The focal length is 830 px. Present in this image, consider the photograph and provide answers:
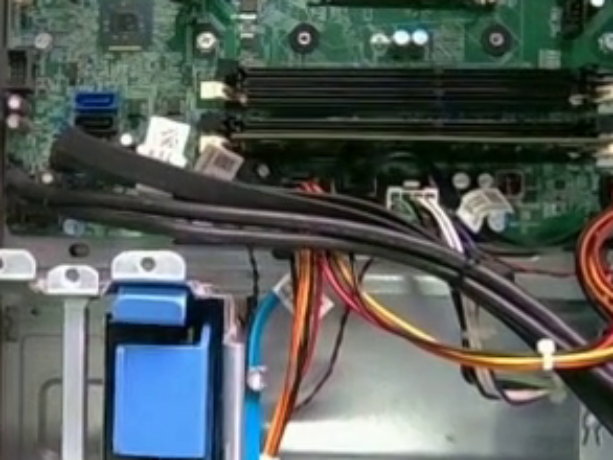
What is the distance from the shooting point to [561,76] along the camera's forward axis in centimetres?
33.7

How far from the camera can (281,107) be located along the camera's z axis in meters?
0.329

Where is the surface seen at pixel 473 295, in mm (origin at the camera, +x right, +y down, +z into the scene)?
(53, 22, 273)

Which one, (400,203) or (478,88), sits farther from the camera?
(478,88)

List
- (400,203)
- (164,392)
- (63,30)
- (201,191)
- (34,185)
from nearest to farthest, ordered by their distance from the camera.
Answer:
1. (164,392)
2. (201,191)
3. (34,185)
4. (400,203)
5. (63,30)

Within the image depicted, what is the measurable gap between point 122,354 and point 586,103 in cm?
21.9

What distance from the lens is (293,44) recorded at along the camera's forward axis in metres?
0.337

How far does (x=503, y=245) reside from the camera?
33.9 cm

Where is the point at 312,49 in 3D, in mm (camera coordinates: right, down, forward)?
(1, -71, 337)

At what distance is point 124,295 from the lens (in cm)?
18.6

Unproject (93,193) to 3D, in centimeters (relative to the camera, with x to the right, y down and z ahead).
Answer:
(-7.0, -1.2, 26.7)

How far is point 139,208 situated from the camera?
0.262 metres

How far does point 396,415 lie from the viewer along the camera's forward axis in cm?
34.6

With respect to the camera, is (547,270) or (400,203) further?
(547,270)

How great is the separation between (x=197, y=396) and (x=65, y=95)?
18.3cm

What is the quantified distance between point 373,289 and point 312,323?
0.254 ft

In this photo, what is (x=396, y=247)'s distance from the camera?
272 millimetres

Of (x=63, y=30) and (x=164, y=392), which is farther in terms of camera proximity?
(x=63, y=30)

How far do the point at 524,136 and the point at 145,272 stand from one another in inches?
7.50

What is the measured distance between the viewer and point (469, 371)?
28.8cm

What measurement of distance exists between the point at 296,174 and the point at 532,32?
0.110 metres

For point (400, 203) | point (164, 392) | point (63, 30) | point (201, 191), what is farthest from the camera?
point (63, 30)

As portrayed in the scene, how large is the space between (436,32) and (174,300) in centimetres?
19.8
